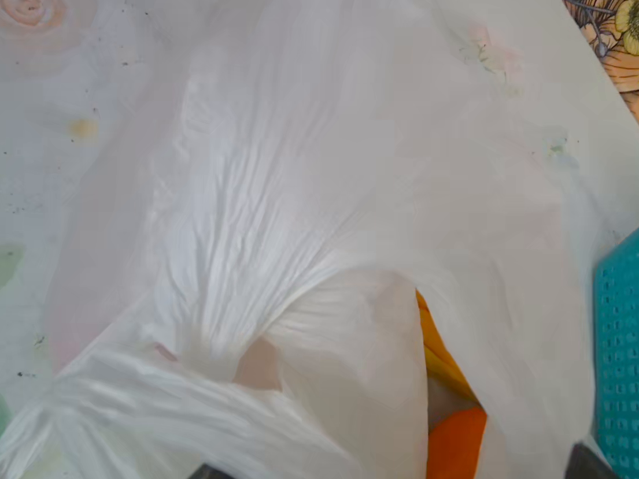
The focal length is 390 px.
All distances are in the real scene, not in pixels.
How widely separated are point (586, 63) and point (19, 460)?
1.717 feet

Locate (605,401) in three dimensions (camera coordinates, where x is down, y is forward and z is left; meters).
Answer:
(0.110, 0.240, -0.205)

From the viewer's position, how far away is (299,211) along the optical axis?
11.8 centimetres

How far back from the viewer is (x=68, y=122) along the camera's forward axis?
0.26 metres

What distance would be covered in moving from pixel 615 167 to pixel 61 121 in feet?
1.45

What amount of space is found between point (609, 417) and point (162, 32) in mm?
395

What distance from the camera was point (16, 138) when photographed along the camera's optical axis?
25.6 cm

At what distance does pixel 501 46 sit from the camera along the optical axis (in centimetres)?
35.3

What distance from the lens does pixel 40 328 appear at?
228mm

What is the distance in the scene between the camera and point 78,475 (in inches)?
8.27

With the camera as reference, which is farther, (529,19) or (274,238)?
(529,19)

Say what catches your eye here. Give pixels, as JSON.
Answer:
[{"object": "knot", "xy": [212, 353]}, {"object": "orange fruit", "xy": [452, 467]}, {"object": "bag", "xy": [307, 215]}]

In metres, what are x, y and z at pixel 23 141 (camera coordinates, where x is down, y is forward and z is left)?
(-0.051, 0.256, 0.157)

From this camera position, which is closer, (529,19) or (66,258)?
(66,258)

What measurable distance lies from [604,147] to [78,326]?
1.429 ft

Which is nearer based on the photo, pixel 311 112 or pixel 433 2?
pixel 311 112

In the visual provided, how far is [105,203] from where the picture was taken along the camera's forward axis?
0.825 ft

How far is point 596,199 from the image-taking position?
31.7 centimetres
